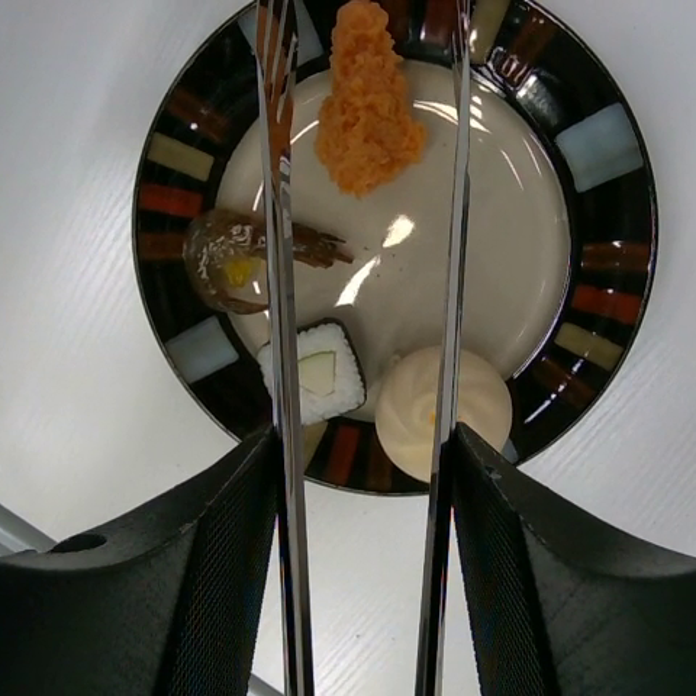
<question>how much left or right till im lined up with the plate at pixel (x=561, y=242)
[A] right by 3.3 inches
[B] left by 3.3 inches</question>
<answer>A</answer>
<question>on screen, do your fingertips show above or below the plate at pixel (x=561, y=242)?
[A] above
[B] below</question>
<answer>B</answer>
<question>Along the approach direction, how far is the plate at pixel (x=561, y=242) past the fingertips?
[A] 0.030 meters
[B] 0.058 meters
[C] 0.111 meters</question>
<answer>C</answer>
